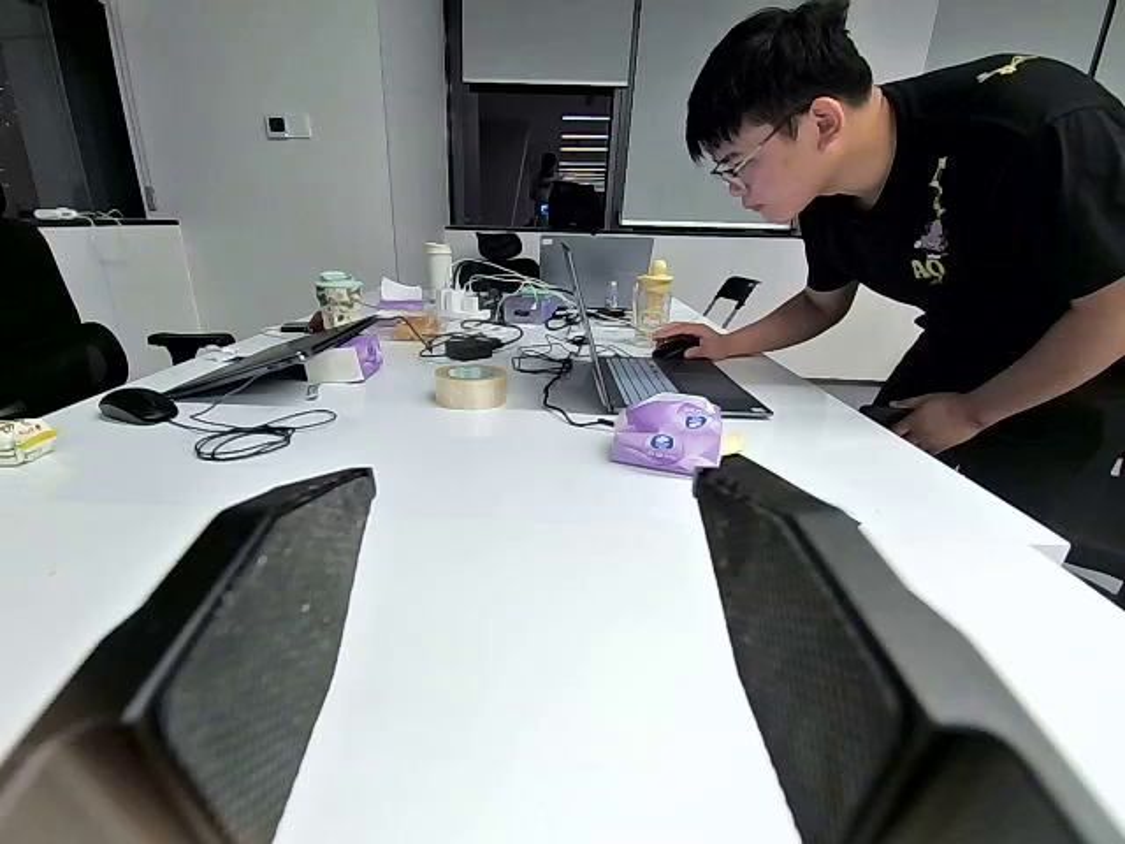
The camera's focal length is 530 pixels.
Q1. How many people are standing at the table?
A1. Just one.

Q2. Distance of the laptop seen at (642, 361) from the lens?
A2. 99.9 cm.

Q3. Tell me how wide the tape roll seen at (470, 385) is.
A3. 10.1 cm.

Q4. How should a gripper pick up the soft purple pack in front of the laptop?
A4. Close gently on its sides, since the soft packaging crushes easily, and lift it clear of the laptop.

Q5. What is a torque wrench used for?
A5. It tightens a bolt or nut to a chosen amount of torque.

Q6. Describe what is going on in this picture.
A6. Someone in a black T-shirt and glasses leans over a long white table, using a mouse beside an open laptop. The table also holds cables, drink containers, a roll of tape and purple tissue packs. The dark jaws of a gripper reach in from the bottom of the view, with nothing held between them.

